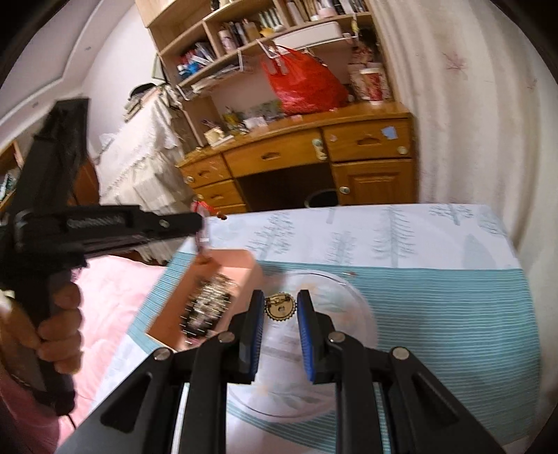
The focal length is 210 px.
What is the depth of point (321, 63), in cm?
69.9
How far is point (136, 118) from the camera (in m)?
1.097
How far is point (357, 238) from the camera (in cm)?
31.6
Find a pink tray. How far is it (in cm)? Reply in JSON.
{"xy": [240, 265], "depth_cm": 34.8}
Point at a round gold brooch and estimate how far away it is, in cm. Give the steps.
Pixel: (280, 308)
Edges: (280, 292), (280, 321)
Apparent size = 321 - 292 = 29 px
Real size ~ 1.8 cm
Distance from the camera = focal length * real size / apparent size = 210 * 1.8 / 29 = 13.0 cm
